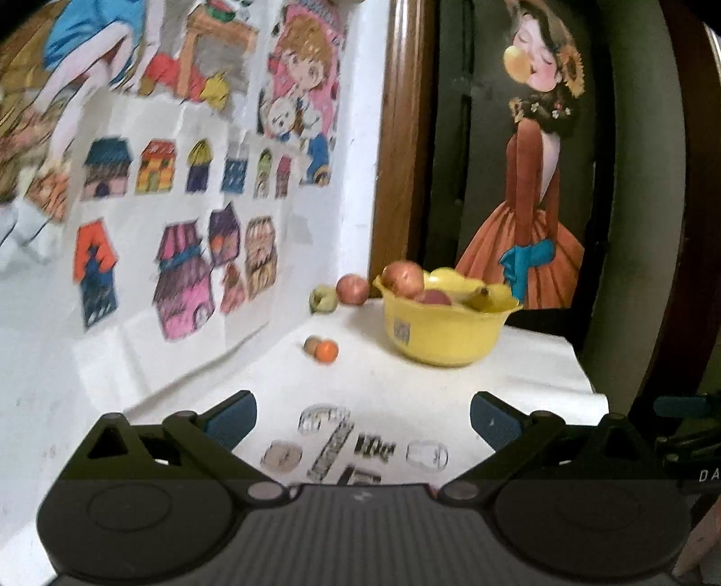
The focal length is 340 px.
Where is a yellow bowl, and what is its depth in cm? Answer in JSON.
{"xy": [434, 334], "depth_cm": 41.2}
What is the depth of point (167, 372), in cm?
27.7
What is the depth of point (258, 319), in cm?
43.7
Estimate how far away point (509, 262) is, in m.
0.98
